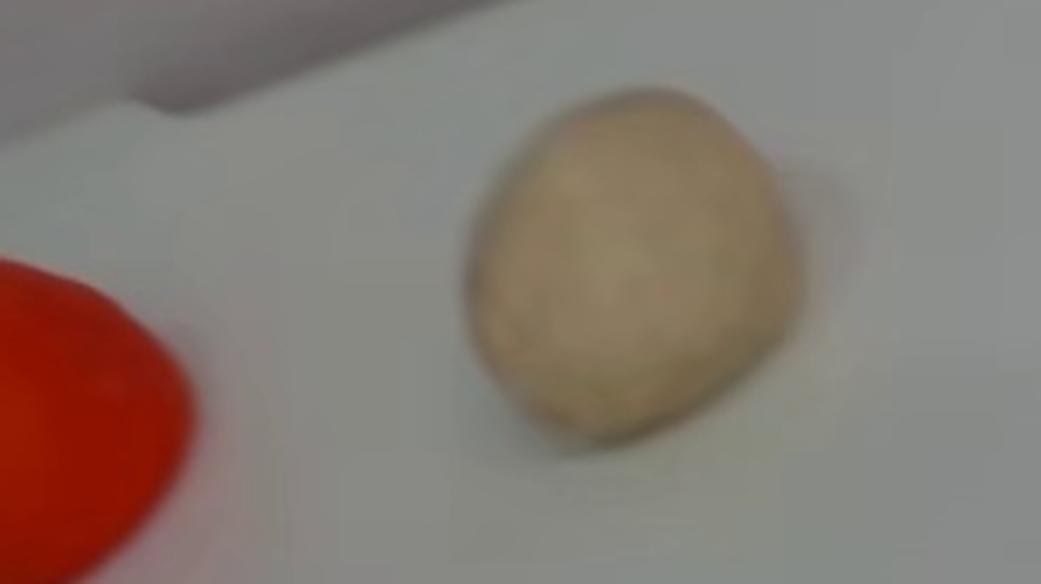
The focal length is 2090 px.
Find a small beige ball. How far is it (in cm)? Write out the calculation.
Location: (634, 260)
Opposite edges: (489, 367), (763, 162)
Apparent span = √((763 - 489)² + (367 - 162)²) = 342 px
Actual span ≈ 5.8 cm
Depth = focal length · actual span / apparent span = 2090 · 5.8 / 342 = 35.4 cm
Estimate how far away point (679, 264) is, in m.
0.346
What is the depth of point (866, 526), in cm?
31.8
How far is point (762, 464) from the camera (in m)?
0.343
